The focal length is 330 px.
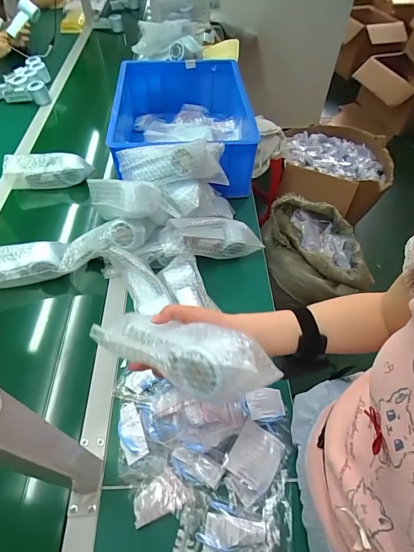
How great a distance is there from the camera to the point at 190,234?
66.8 cm

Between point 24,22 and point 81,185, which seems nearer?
point 81,185

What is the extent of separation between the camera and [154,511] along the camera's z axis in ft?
1.492

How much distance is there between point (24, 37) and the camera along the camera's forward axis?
1233mm

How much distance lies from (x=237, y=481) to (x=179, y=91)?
1.021 meters

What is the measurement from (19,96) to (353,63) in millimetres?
2208

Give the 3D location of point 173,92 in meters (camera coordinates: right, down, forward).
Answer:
(-0.104, -0.563, 1.022)

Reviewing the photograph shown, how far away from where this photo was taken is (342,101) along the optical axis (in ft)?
7.485

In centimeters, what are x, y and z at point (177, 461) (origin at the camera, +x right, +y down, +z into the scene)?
(-4.4, 27.5, 49.2)

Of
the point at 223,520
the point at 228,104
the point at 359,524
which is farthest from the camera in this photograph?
the point at 228,104

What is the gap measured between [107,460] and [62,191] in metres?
0.693

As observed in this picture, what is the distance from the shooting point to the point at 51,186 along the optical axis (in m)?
0.885

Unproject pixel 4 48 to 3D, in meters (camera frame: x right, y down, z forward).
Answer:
(-0.733, -0.821, 1.201)

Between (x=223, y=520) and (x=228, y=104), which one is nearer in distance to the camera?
(x=223, y=520)

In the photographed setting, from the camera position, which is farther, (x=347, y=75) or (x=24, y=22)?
(x=347, y=75)

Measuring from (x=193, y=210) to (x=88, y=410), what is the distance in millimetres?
407

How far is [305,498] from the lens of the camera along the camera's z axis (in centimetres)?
41.9

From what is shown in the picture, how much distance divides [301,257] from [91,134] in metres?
1.049

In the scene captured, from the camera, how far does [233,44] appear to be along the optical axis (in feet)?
4.132

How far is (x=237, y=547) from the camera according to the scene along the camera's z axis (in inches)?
17.10

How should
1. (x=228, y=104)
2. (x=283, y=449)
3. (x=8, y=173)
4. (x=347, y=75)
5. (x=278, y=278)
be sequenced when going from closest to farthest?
(x=283, y=449), (x=8, y=173), (x=228, y=104), (x=278, y=278), (x=347, y=75)

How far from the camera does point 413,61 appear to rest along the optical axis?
1.912 m

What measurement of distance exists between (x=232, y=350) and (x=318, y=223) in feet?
3.694
